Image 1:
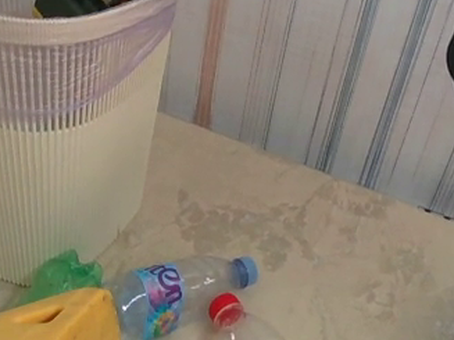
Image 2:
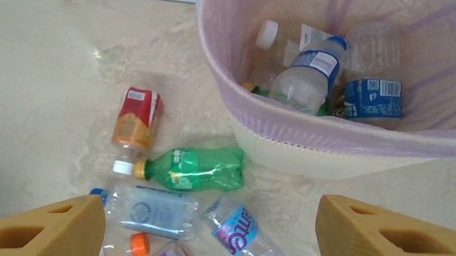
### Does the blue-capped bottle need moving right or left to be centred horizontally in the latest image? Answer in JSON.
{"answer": "left"}

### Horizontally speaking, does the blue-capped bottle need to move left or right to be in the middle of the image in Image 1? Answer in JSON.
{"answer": "right"}

